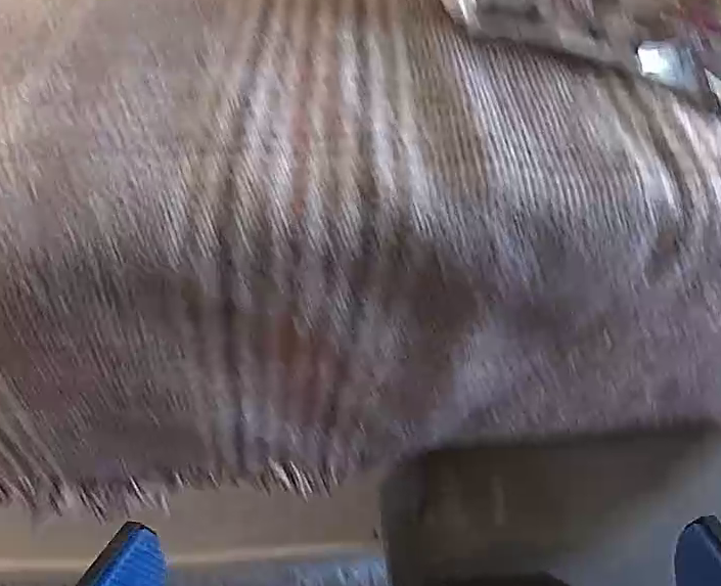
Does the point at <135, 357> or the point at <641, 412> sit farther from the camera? The point at <641, 412>.
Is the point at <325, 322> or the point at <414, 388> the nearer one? The point at <325, 322>.
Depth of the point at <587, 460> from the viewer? ~27.0 centimetres.
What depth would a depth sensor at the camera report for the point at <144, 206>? ~14.7 centimetres.
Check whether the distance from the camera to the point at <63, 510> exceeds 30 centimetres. No.
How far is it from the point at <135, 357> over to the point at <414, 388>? ~9.0 centimetres.
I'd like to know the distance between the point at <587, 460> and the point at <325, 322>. ~16.8 centimetres.
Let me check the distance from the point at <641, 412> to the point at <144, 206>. ~22.1 centimetres.
